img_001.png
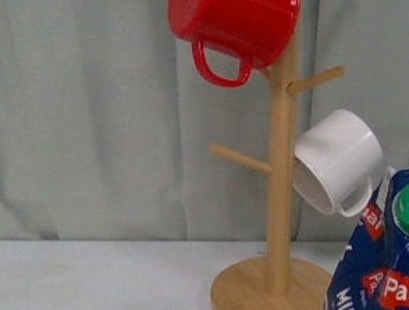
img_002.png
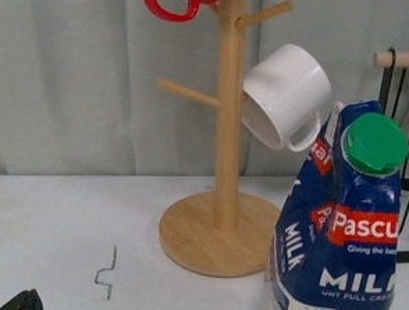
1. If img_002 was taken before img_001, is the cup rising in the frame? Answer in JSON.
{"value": "no"}
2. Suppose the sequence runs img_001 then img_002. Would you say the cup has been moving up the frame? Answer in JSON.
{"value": "yes"}
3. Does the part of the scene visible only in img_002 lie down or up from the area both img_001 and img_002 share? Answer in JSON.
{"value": "down"}
